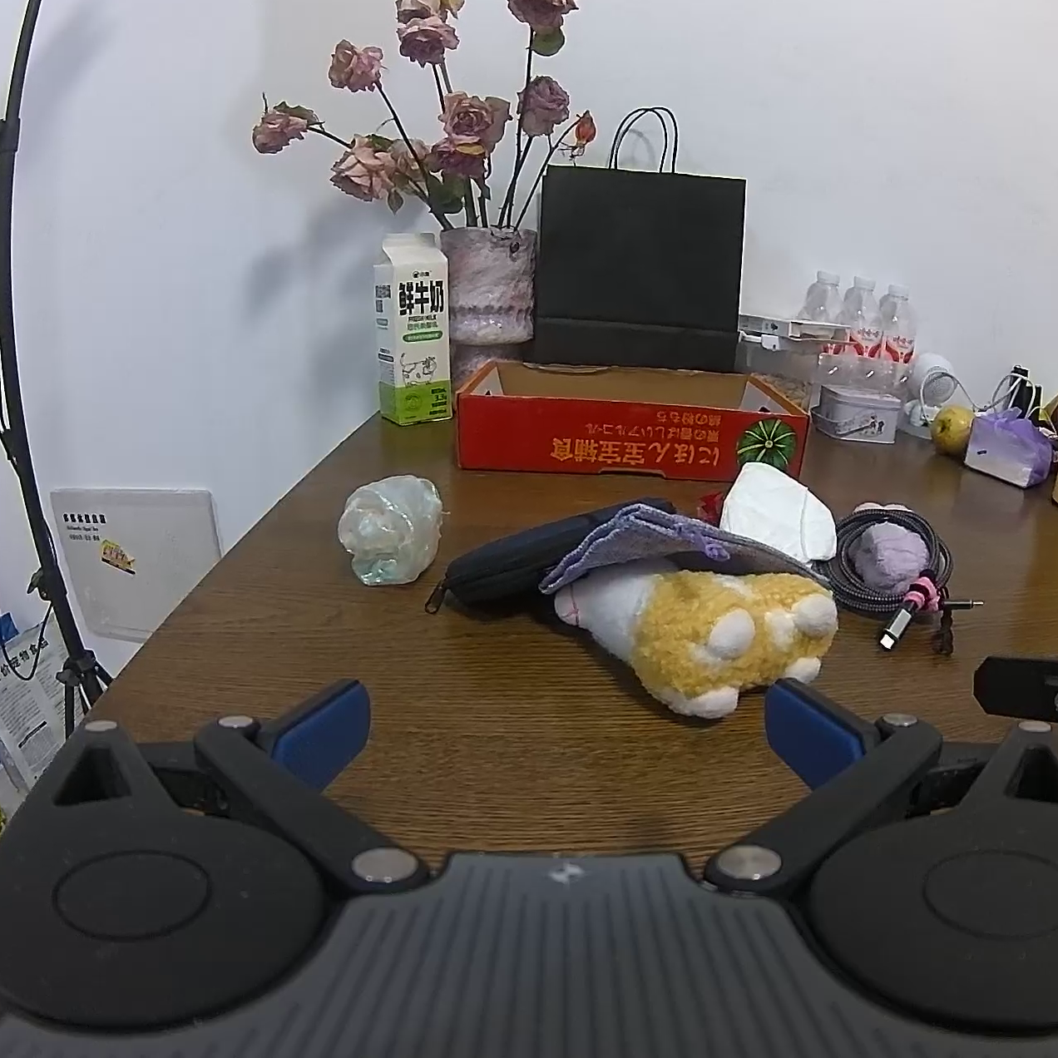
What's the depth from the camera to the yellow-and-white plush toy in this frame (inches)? 9.7 in
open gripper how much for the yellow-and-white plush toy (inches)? 2.4 in
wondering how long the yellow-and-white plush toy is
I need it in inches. 4.7 in
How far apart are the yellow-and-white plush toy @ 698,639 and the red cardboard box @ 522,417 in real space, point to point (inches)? 13.8 in
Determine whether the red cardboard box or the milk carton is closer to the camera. the red cardboard box
